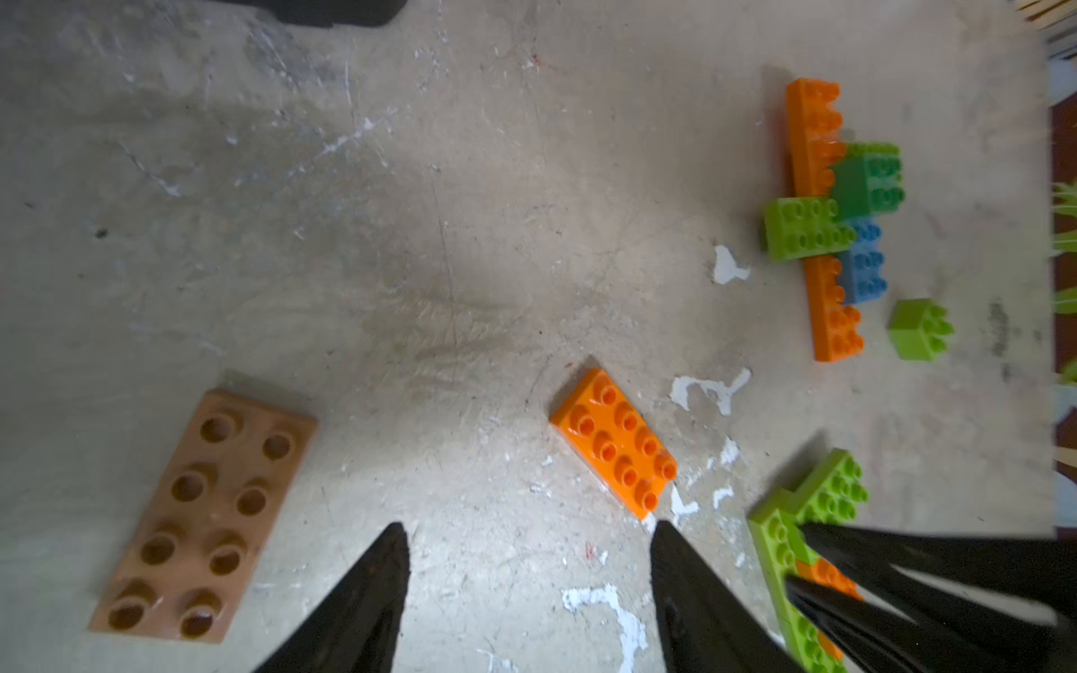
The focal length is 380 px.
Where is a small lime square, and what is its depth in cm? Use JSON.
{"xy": [921, 330], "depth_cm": 27.0}
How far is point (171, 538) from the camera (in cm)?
10.4
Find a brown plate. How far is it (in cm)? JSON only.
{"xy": [203, 518], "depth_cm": 10.9}
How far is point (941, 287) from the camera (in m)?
0.32
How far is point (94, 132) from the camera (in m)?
0.11
